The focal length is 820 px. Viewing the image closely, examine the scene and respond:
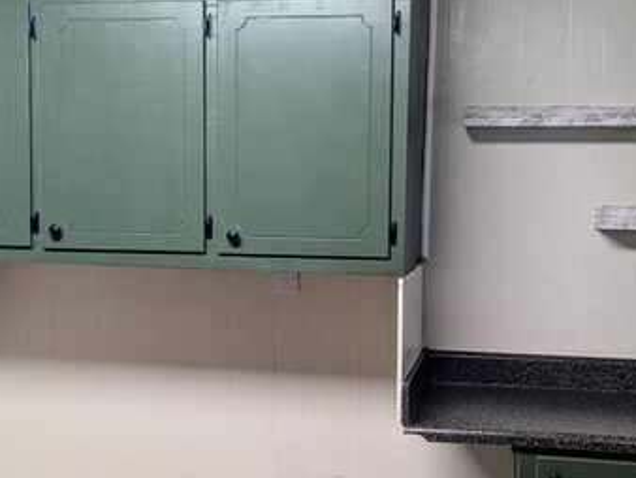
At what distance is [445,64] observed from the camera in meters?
2.52

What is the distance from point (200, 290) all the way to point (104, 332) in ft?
1.21

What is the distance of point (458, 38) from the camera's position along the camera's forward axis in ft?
8.23

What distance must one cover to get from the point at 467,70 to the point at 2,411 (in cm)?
194

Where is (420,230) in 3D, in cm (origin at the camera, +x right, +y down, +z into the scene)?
(31, -2, 246)

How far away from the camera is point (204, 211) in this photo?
2206mm

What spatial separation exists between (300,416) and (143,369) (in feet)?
1.81

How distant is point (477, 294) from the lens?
252 centimetres

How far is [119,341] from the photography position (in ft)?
9.07

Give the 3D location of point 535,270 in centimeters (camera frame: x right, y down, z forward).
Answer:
(67, 10, 249)

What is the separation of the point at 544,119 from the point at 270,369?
1157 mm

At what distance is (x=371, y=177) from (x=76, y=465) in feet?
5.00

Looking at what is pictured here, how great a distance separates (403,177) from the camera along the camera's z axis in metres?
2.10

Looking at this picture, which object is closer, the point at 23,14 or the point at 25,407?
the point at 23,14

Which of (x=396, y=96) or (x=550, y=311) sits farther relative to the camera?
(x=550, y=311)

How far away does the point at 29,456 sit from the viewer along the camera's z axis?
2.85 m

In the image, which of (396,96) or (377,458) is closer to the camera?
(396,96)

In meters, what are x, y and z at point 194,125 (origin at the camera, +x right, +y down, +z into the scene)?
(-0.32, -0.30, 2.19)

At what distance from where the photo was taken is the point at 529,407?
2.28 meters

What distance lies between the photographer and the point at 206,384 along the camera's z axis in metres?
2.71

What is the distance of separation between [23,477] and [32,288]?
0.66 metres
